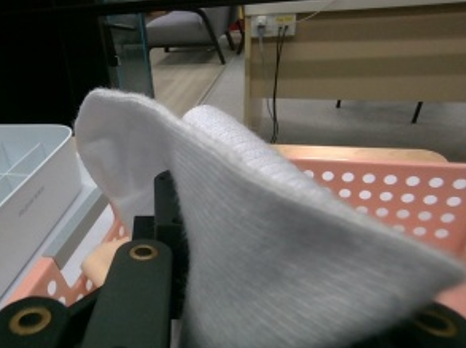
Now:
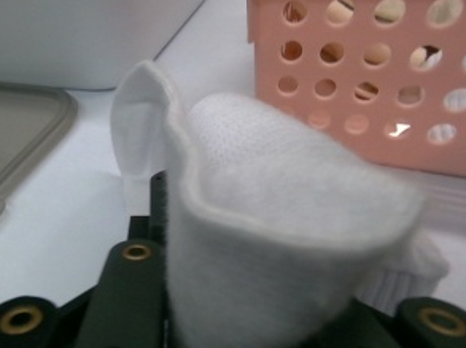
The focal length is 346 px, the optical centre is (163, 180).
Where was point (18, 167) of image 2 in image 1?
out of view
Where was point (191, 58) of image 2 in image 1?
hidden
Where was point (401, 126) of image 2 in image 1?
out of view
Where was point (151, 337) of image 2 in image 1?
on the gripper
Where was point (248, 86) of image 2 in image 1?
hidden
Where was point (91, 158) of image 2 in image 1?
out of view
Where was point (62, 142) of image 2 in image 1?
out of view
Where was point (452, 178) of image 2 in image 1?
out of view
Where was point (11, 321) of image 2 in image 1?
on the gripper
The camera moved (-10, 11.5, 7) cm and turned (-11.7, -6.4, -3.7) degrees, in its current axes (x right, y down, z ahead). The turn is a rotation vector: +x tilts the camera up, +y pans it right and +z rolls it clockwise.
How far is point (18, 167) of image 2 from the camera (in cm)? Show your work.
In image 1: out of view, so can't triangulate
Estimated depth ≈ 19.4 cm
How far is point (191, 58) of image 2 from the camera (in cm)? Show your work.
In image 1: hidden, so can't triangulate
Estimated depth ≈ 26.8 cm
